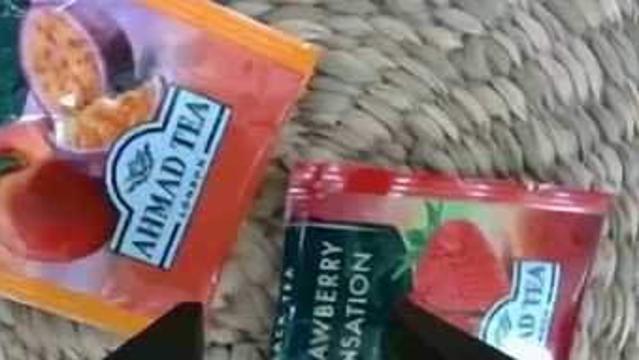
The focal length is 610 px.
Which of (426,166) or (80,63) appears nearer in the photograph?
(80,63)

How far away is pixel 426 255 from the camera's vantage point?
0.130 metres

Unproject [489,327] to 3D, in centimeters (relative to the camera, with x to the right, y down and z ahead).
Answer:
(3.7, 3.2, 13.7)

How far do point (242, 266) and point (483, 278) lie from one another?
5.2 centimetres

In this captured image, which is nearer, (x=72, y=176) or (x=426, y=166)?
(x=72, y=176)

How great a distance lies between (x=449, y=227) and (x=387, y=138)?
2.2 cm

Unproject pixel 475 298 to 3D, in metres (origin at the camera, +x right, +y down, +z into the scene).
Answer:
(0.033, 0.026, 0.135)

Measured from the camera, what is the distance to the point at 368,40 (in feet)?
0.416

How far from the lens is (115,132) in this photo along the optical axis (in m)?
0.107

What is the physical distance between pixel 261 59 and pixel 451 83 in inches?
1.70

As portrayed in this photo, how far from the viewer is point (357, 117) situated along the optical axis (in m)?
0.128

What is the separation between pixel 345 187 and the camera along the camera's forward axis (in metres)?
0.124

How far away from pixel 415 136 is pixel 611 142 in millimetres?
50

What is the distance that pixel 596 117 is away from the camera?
0.488ft

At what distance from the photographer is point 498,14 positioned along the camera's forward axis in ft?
0.446

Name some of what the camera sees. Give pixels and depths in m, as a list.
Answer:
- red strawberry tea sachet (455, 266): 0.132 m
- round wicker mat (521, 51): 0.140 m
- orange peach sachet (46, 104): 0.103 m

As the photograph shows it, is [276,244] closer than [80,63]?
No

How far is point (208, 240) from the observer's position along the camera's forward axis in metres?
0.115
